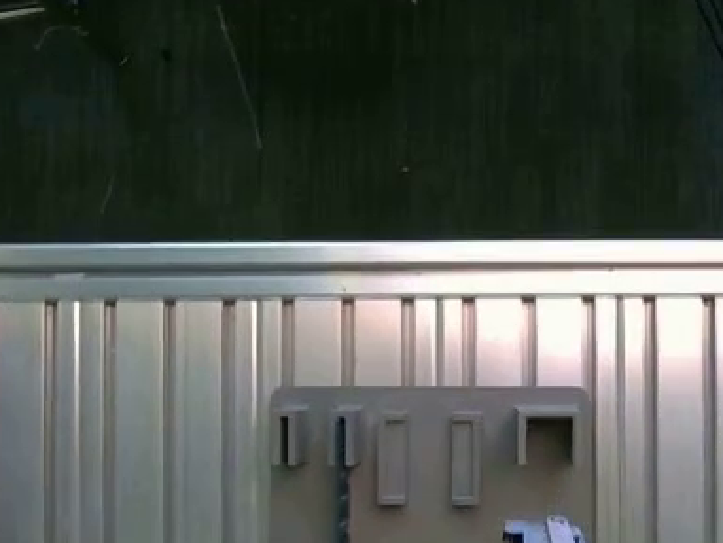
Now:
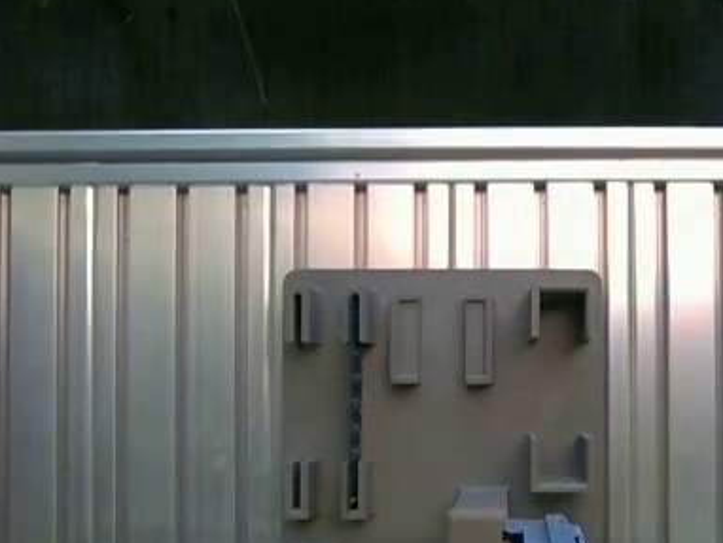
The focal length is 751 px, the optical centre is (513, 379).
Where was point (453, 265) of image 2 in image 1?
[440, 383]
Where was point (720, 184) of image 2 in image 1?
[709, 297]
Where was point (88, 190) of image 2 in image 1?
[74, 303]
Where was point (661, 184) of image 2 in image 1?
[650, 298]
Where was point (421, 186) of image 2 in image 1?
[408, 300]
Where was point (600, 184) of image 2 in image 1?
[589, 298]
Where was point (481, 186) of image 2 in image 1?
[469, 300]
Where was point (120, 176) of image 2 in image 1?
[106, 291]
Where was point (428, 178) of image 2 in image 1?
[416, 293]
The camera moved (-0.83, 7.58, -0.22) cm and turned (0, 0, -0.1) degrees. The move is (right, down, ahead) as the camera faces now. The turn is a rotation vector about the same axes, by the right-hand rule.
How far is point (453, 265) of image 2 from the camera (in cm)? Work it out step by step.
Same point in image 1: (440, 383)
Lens distortion: small
Corrected for the turn = (440, 383) rotated by (0, 0, 0.1) degrees = (440, 383)
Shift in y = 383 - 265 = 118 px
Pixels from centre = 383 - 379 = 4 px
Depth = (focal length * move down - pixels from centre * move ahead) / shift = (751 * 7.58 - 4 * (-0.22)) / 118 = (5692.58 - (-0.88)) / 118 = 5693.46 / 118 = 48.2 cm
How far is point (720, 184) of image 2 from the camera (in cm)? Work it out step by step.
Same point in image 1: (709, 297)
Lens distortion: small
Corrected for the turn = (709, 297) rotated by (0, 0, 0.1) degrees = (709, 297)
Shift in y = 297 - 184 = 113 px
Pixels from centre = 297 - 379 = -82 px
Depth = (focal length * move down - pixels from centre * move ahead) / shift = (751 * 7.58 - (-82) * (-0.22)) / 113 = (5692.58 - 18.04) / 113 = 5674.54 / 113 = 50.2 cm
